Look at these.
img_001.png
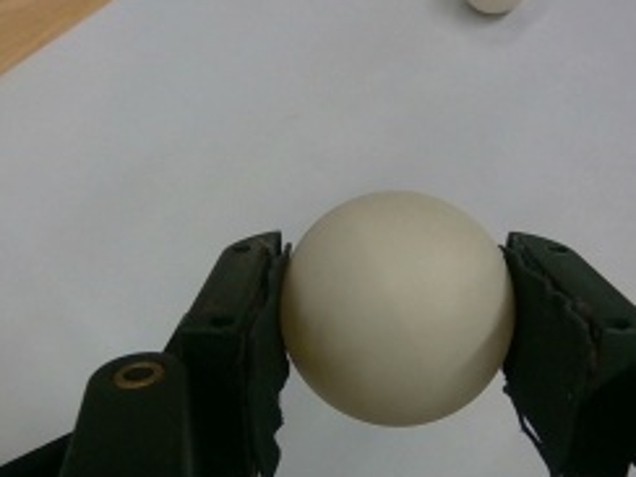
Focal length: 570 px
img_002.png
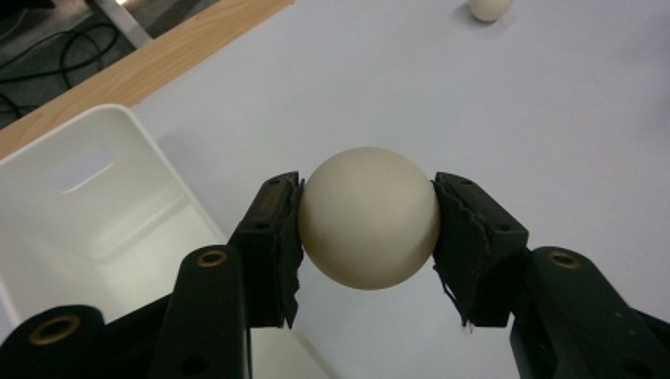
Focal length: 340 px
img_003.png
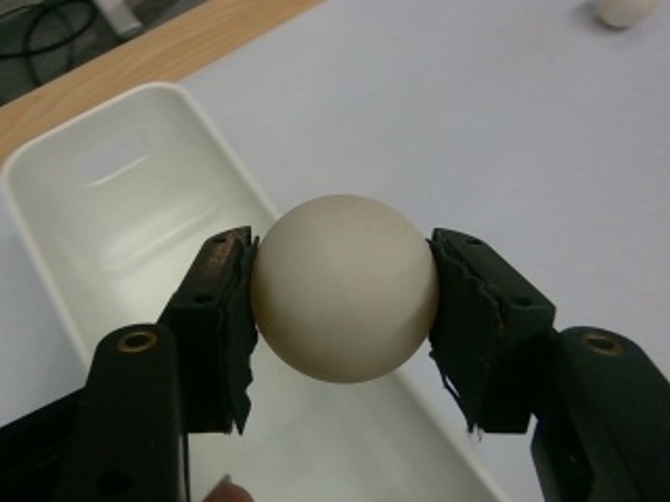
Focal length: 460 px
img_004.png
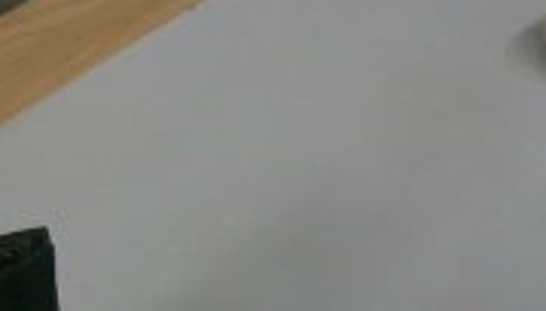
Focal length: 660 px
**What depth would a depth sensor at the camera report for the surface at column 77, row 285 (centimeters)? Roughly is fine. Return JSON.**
{"estimate_cm": 29}

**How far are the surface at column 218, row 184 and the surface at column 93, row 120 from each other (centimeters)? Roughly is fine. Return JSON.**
{"estimate_cm": 8}

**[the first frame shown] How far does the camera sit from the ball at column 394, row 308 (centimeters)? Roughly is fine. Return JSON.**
{"estimate_cm": 7}

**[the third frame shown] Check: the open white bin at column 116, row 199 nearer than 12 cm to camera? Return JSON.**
{"estimate": false}

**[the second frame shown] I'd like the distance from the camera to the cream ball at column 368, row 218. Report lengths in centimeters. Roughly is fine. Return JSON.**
{"estimate_cm": 7}

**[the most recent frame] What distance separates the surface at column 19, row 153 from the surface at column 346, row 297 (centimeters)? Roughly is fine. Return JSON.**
{"estimate_cm": 18}

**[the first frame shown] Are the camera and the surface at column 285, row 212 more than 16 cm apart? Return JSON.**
{"estimate": true}

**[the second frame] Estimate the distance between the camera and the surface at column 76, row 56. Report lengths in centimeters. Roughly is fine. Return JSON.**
{"estimate_cm": 130}

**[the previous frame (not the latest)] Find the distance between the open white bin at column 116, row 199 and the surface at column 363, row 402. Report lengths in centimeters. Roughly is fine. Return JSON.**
{"estimate_cm": 19}

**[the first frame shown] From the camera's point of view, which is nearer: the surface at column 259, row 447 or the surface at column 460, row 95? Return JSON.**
{"estimate": "surface at column 259, row 447"}

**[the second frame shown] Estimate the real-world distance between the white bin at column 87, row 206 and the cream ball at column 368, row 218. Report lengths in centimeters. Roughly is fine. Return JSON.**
{"estimate_cm": 25}

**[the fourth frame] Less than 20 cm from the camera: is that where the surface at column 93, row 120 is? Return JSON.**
{"estimate": false}

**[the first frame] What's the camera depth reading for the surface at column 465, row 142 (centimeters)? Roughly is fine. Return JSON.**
{"estimate_cm": 29}

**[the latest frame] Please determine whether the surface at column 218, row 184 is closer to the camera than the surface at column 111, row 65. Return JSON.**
{"estimate": true}

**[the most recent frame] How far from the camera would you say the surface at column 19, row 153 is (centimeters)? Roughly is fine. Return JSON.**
{"estimate_cm": 34}

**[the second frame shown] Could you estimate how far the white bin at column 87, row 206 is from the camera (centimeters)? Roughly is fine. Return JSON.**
{"estimate_cm": 25}

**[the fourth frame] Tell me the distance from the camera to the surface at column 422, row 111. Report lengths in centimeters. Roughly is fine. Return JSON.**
{"estimate_cm": 33}

